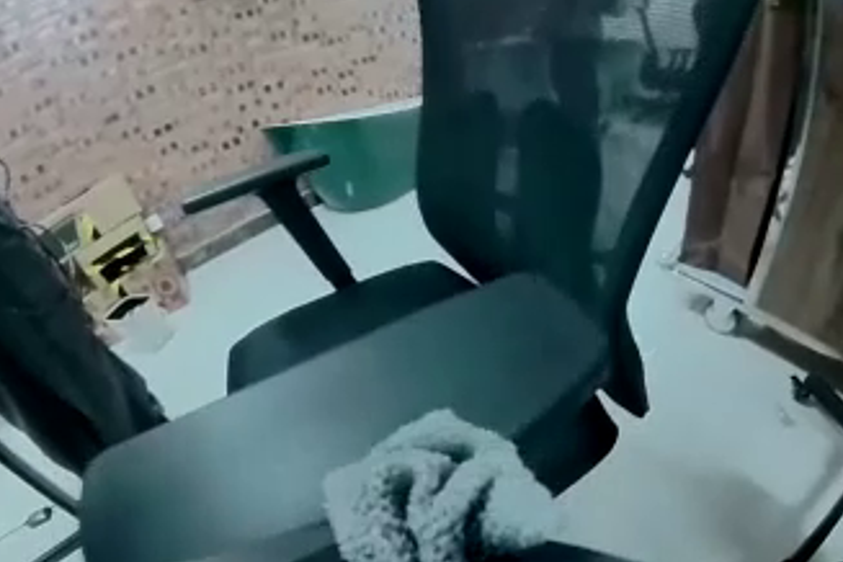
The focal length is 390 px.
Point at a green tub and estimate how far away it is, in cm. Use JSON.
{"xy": [369, 145], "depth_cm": 244.8}
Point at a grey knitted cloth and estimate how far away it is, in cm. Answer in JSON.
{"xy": [444, 498], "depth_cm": 8.7}
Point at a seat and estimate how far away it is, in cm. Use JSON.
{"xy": [558, 81], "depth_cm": 32.3}
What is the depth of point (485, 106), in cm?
41.2
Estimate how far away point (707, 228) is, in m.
0.999
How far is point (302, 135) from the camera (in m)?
2.360
